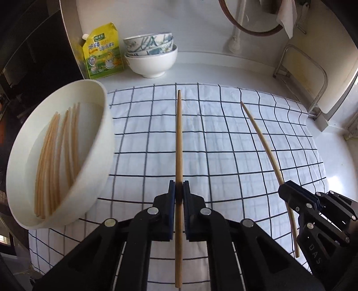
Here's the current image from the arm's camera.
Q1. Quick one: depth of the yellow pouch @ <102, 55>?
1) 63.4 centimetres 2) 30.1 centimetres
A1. 2)

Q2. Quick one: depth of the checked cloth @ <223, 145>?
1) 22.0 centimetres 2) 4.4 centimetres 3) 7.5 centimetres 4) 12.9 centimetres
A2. 1)

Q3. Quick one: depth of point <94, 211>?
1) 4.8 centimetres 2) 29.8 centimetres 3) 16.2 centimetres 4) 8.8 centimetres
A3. 3)

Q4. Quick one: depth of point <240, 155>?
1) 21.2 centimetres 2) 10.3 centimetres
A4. 1)

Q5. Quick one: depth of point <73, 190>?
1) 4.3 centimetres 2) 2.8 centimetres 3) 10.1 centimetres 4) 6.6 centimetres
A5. 3)

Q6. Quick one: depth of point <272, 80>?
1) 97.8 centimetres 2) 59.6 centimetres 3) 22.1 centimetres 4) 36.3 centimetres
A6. 4)

